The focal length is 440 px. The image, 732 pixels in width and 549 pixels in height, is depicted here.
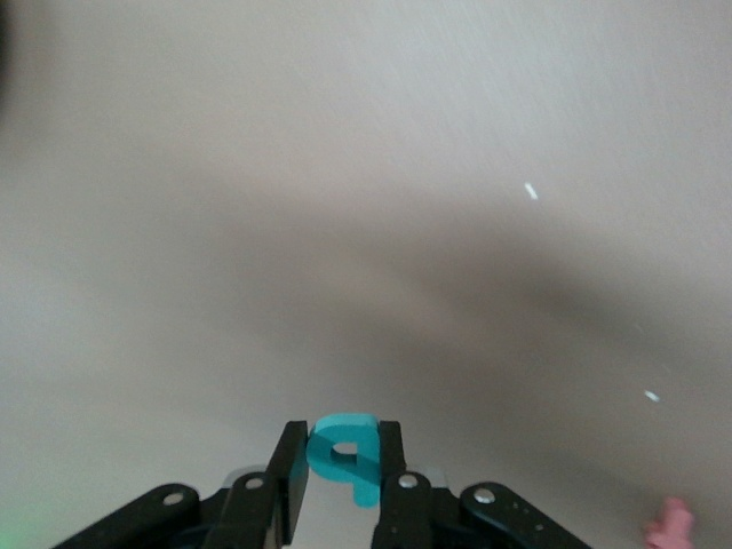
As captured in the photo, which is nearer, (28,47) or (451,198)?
(451,198)

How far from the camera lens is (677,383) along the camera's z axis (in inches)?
7.88

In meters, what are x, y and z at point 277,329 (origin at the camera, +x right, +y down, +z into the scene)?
(-0.050, 0.028, 0.242)

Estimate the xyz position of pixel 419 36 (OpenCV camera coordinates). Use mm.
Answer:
(21, -101, 183)

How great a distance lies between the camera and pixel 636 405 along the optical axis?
8.17 inches

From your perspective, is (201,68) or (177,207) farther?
(177,207)

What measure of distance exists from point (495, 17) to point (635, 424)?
194 mm

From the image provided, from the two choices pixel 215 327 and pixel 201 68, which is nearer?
pixel 201 68

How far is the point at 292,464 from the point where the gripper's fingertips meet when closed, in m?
0.036

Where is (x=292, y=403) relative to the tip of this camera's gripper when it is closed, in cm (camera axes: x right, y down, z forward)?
(-3.4, 0.9, 9.0)

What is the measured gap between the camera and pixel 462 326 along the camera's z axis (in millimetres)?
216

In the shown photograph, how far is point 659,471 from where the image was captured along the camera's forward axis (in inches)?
8.44

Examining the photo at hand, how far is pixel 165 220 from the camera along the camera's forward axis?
23.8 cm

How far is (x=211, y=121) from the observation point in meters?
0.216

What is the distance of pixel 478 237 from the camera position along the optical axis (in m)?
0.202

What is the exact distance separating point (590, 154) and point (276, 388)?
0.198m

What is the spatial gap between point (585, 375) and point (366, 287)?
113 mm

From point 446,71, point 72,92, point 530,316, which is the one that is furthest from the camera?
point 72,92

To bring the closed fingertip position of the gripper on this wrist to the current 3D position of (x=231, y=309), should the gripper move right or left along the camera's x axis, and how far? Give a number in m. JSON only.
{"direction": "left", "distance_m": 0.066}

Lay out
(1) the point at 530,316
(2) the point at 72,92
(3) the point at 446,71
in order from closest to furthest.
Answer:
1. (3) the point at 446,71
2. (1) the point at 530,316
3. (2) the point at 72,92

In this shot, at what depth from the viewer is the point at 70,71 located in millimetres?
225

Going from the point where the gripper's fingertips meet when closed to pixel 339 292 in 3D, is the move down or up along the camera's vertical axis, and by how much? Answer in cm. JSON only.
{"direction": "up", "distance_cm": 5.6}

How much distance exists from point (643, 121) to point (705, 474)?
167 mm

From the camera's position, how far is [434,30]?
0.595 feet

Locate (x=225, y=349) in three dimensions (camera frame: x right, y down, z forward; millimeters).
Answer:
(-82, 40, 254)

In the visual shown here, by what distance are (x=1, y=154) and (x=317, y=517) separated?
283mm

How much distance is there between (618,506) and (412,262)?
0.164 meters
